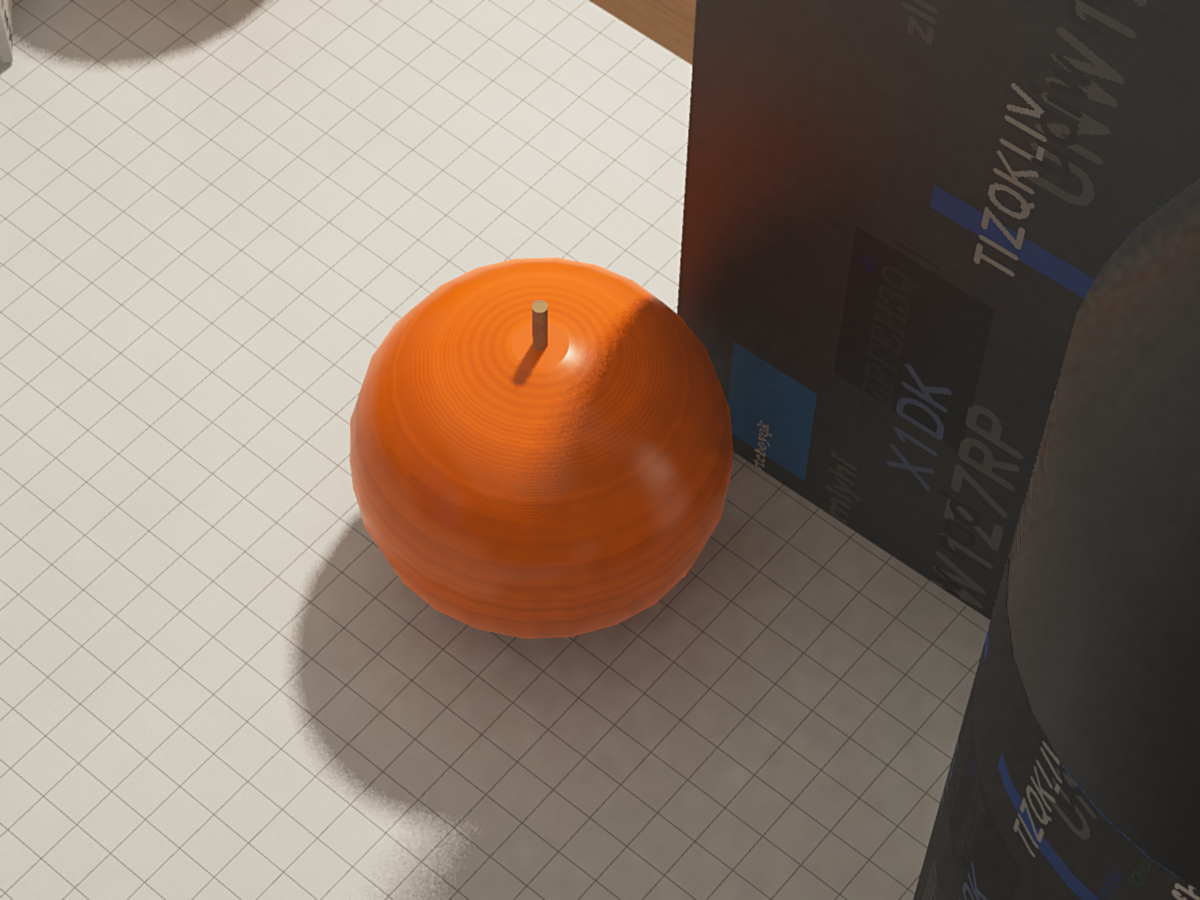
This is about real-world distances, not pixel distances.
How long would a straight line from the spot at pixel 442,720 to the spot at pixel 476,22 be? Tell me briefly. Looks like 6.4 inches.
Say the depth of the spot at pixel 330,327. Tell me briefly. Approximately 19.1 inches.
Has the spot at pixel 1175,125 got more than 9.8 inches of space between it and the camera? yes
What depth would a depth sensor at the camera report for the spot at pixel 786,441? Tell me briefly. It's about 17.9 inches away.
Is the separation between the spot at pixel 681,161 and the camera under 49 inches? yes
